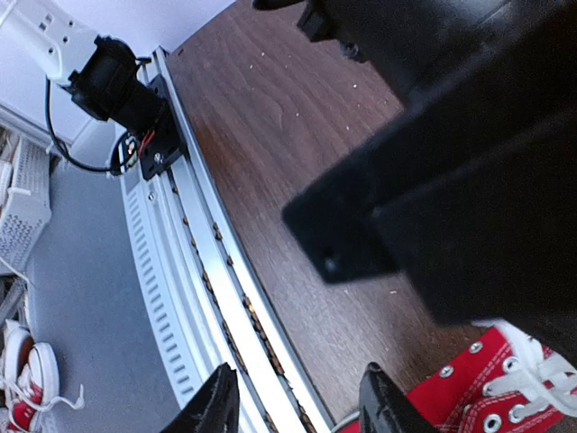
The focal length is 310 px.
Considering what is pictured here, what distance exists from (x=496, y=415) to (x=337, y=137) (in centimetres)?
23.3

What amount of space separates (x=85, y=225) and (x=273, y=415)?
383 mm

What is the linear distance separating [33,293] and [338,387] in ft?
1.906

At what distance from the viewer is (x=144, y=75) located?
18.47 inches

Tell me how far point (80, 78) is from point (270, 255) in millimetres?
273

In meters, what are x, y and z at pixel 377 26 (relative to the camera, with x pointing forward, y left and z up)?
(0.044, -0.014, 0.032)

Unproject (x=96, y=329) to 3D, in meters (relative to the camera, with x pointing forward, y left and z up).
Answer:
(0.313, 0.249, -0.145)

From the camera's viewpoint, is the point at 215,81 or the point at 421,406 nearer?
the point at 421,406

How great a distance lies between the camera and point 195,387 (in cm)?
23.3

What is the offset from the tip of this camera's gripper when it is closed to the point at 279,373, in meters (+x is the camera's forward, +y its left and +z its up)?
(0.124, 0.013, -0.069)

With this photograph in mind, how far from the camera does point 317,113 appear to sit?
27.6cm

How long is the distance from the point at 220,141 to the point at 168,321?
7.68 inches

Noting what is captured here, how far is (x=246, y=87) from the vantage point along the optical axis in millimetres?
332

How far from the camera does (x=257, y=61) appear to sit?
34.1cm

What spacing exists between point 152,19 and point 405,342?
61.3 centimetres

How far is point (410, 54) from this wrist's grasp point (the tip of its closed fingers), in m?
0.096

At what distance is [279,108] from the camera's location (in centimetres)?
29.8

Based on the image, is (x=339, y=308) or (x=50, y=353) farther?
(x=50, y=353)

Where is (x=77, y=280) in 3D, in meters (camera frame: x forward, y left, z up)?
(0.361, 0.312, -0.095)

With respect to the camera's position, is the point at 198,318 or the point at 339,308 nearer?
the point at 339,308

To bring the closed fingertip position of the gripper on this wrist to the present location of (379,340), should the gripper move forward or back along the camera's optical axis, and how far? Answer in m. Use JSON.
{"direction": "forward", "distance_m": 0.101}

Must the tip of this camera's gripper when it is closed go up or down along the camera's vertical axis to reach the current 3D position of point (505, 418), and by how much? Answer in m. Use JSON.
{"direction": "down", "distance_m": 0.042}

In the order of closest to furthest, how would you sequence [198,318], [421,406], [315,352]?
[421,406]
[315,352]
[198,318]

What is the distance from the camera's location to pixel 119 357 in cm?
28.2

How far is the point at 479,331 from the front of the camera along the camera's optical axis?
166mm

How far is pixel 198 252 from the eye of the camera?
0.950ft

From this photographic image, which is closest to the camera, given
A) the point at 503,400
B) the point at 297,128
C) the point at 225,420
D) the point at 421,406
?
the point at 225,420
